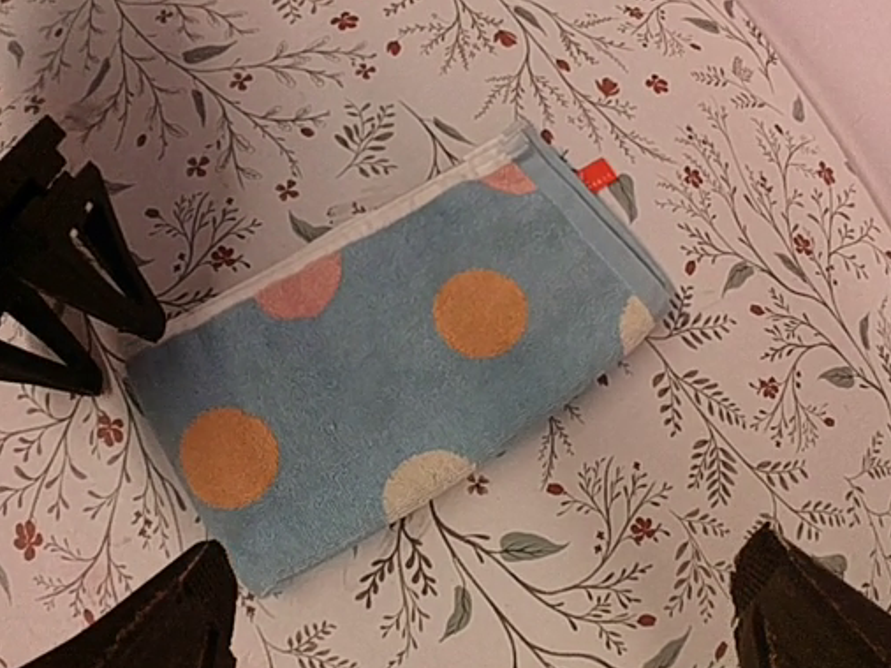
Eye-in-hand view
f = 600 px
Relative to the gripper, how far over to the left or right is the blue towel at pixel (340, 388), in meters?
Looks like 0.062 meters to the left.
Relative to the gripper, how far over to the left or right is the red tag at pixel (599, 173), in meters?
Looks like 0.071 meters to the right.
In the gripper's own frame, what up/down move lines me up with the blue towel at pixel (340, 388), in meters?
It's 0.071 meters down.
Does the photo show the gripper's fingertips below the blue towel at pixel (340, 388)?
Yes.
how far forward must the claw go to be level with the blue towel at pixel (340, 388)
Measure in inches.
Close to 6.0 inches.
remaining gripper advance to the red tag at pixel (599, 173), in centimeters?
27.4 centimeters in the pointing direction.
